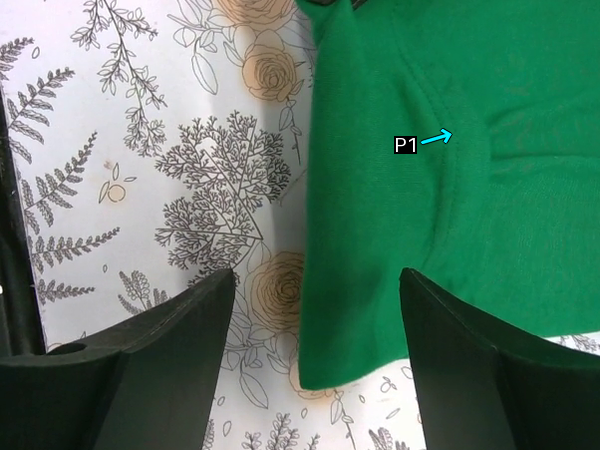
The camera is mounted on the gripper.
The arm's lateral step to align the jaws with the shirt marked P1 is 6.2cm right.
